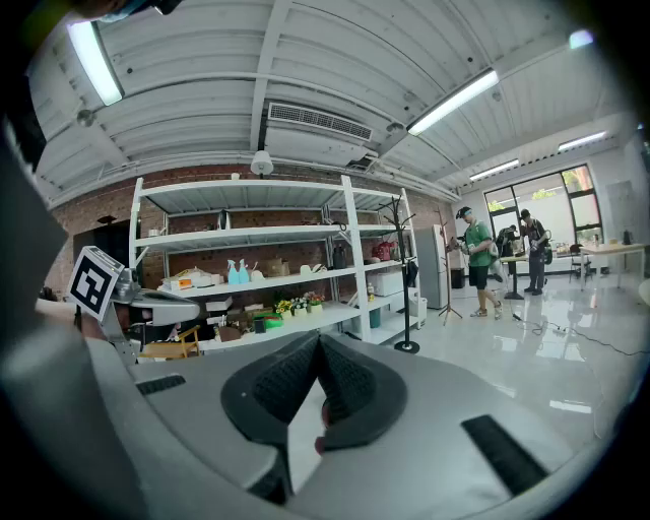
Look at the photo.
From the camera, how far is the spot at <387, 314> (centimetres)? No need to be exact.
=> It's about 219 cm away.
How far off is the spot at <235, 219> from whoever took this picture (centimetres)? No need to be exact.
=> About 163 cm from the camera.
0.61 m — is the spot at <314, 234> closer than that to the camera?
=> No.
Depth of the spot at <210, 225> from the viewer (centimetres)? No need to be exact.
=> Close to 108 cm.
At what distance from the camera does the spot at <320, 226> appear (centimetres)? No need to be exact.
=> Approximately 132 cm.
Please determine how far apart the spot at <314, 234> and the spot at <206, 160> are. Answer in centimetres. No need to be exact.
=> Just about 166 cm.
